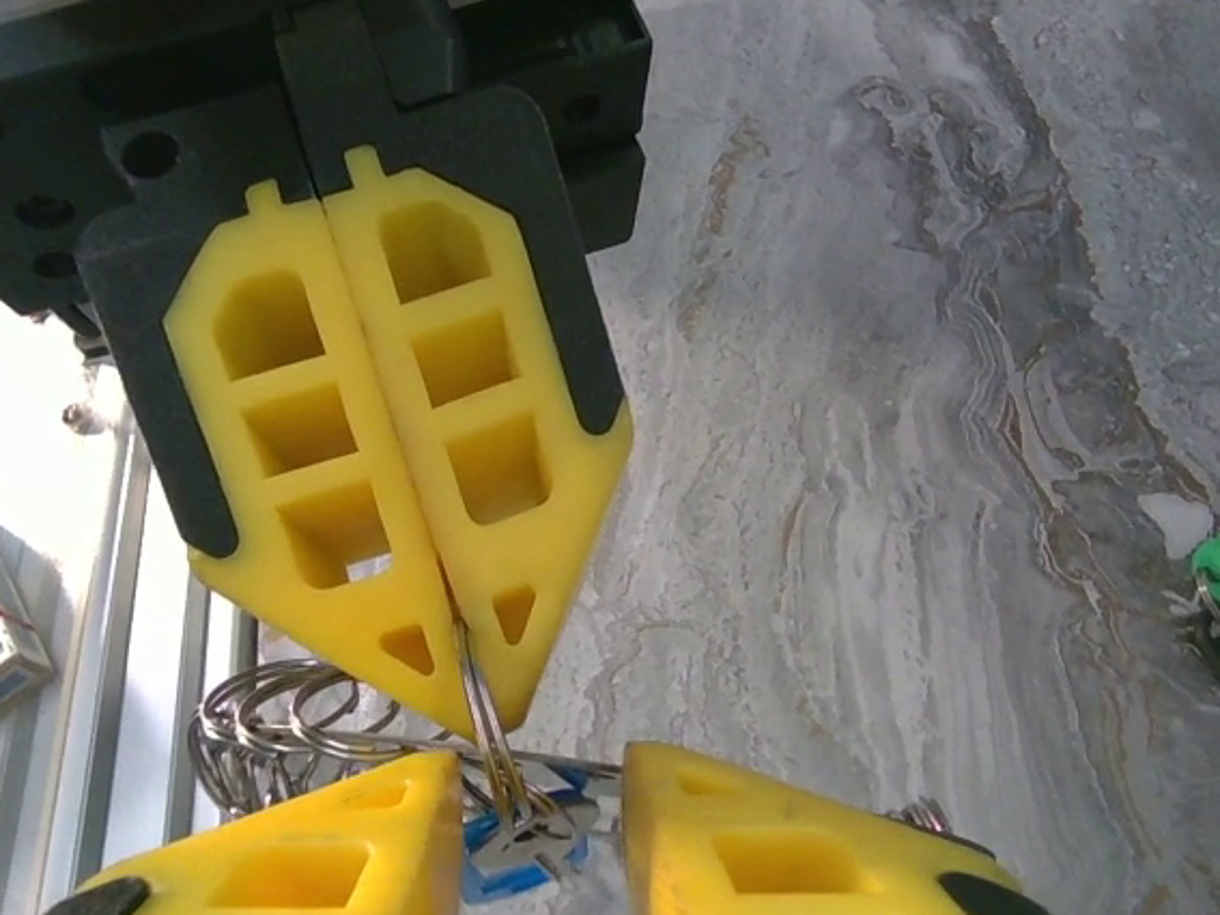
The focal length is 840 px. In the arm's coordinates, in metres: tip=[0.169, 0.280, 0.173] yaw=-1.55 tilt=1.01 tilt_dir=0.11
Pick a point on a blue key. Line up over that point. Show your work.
Blue key: at (523, 857)
Going straight down, the gripper lands at: (557, 808)
Gap right in the picture ≈ -0.006 m
Gap up in the picture ≈ -0.005 m
Picture right, in the arm's axes = (cos(yaw), sin(yaw)) = (cos(-1.55), sin(-1.55)) = (0.021, -1.000)
Picture up, in the arm's axes = (-sin(yaw), cos(yaw)) = (1.000, 0.021)
Move = gap right · picture right + gap up · picture up = -0.006 · (0.021, -1.000) + (-0.005) · (1.000, 0.021) = (-0.005, 0.006) m
Target = tip + move = (0.169, 0.280) + (-0.005, 0.006) = (0.164, 0.286) m
Distance to move = √((-0.005)² + 0.006²) = 0.008 m
Lined up before the move (within 0.02 m)? 0.008 < 0.02, so yes
